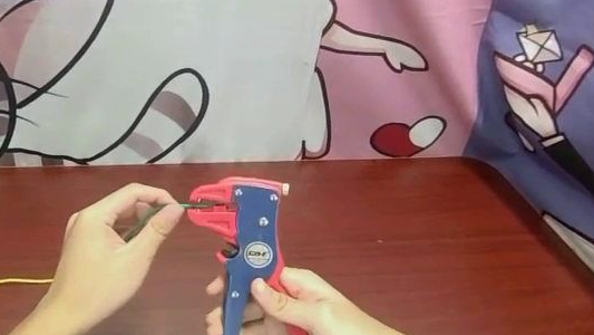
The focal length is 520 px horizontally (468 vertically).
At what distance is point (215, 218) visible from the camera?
0.380m

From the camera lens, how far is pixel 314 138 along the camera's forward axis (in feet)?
2.544

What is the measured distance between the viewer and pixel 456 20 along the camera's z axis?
0.700 meters

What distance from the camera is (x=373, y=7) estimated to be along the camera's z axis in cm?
66.1

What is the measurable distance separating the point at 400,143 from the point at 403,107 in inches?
2.85

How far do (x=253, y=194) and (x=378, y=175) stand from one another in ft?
1.548

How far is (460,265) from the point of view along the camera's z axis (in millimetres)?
668

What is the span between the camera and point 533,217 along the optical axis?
76.5 centimetres

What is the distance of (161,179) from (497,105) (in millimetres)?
484

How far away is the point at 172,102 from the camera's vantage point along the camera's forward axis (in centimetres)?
67.0

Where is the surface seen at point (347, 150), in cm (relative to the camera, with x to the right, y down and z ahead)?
(7.3, -3.0, 80.6)

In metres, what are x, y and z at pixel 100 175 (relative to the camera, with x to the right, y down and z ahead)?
(-0.277, 0.013, 0.705)

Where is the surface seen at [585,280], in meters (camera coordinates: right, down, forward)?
(0.332, 0.143, 0.680)

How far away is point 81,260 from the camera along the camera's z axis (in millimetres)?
349

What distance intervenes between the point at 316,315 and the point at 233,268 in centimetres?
6.7

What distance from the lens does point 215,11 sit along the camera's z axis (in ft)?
1.938
